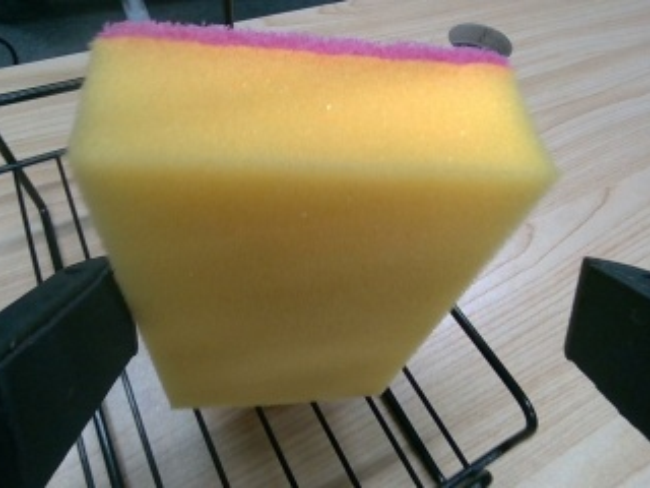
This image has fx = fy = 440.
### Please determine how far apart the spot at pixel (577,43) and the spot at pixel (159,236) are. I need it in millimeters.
402 millimeters.

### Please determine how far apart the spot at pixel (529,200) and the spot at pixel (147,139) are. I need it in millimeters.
56 millimeters.

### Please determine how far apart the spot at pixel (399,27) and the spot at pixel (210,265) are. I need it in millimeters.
328 millimeters.

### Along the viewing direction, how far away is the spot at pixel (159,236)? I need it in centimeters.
6.9 centimeters.

